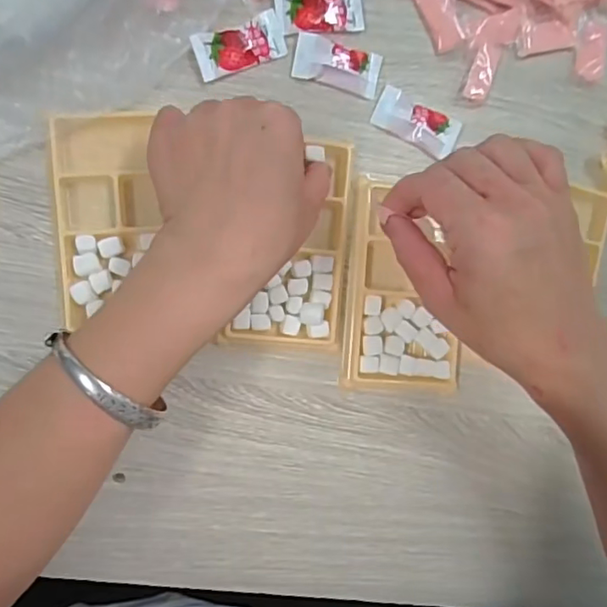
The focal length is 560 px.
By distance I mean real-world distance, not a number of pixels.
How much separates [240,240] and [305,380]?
131 mm

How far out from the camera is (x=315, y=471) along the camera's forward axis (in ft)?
1.186

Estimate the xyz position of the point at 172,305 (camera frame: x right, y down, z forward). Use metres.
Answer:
(-0.060, 0.001, 0.256)

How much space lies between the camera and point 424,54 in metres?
0.380

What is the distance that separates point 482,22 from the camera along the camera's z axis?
0.384 m

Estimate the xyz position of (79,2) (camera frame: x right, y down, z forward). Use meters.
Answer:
(-0.129, -0.173, 0.324)

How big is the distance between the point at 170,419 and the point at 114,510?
6.3 cm

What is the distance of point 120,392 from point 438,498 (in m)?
0.231

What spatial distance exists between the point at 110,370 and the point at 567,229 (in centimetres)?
22.2

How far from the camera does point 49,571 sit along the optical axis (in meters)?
0.325

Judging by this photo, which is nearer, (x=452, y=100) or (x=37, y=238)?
(x=37, y=238)

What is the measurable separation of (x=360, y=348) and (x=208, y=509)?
0.138 meters

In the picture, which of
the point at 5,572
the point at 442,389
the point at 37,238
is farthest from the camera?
the point at 442,389

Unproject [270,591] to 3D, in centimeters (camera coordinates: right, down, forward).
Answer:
(-2.1, 18.3, 35.8)

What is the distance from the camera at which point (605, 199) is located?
39.1 cm

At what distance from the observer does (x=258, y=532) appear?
356 millimetres

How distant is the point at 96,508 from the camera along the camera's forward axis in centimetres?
33.7

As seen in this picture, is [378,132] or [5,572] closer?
[5,572]

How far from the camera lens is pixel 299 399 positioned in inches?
14.15

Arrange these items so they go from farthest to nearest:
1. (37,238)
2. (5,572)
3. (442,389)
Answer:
1. (442,389)
2. (37,238)
3. (5,572)

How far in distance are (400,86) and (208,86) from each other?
127mm

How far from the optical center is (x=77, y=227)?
0.332 m
